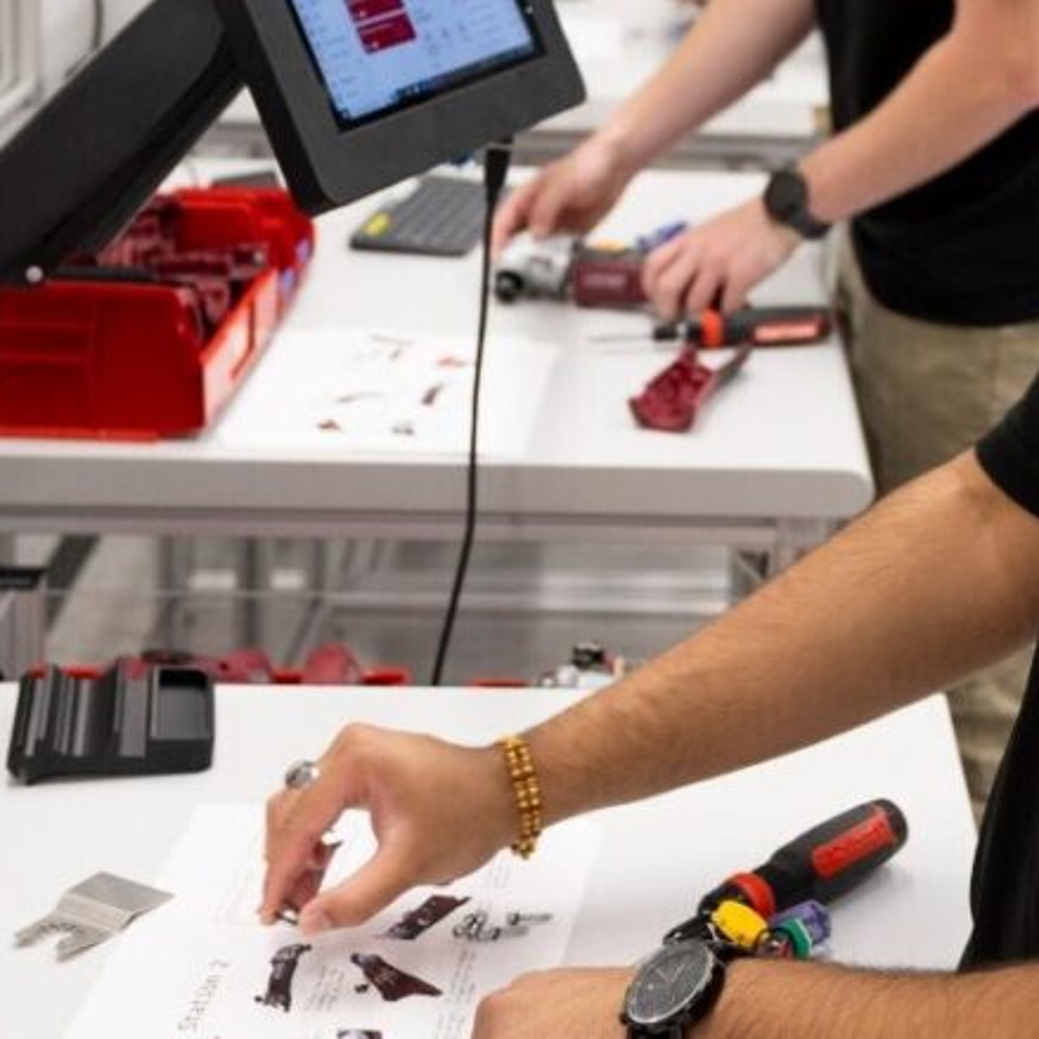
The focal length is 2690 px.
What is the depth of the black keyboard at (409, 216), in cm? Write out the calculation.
Opposite edges: (350, 235), (481, 240)
Real span ≈ 13.3 cm
Span in the image = √((481 − 350)² + (240 − 235)²) = 131 px
Depth = focal length × real span / span in the image = 2690 × 13.3 / 131 = 273.1 cm
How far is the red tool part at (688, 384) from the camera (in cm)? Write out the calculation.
Opposite edges: (651, 432), (742, 346)
Real span ≈ 10.2 cm
Span in the image = √((742 − 651)² + (432 − 346)²) = 125 px
Depth = focal length × real span / span in the image = 2690 × 10.2 / 125 = 219.5 cm
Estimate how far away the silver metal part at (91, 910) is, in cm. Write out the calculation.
Opposite edges: (14, 942), (168, 892)
Real span ≈ 8.4 cm
Span in the image = √((168 − 14)² + (942 − 892)²) = 162 px
Depth = focal length × real span / span in the image = 2690 × 8.4 / 162 = 139.5 cm
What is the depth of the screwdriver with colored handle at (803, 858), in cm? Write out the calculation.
Opposite edges: (701, 913), (894, 803)
Real span ≈ 11.8 cm
Span in the image = √((894 − 701)² + (913 − 803)²) = 222 px
Depth = focal length × real span / span in the image = 2690 × 11.8 / 222 = 143.0 cm
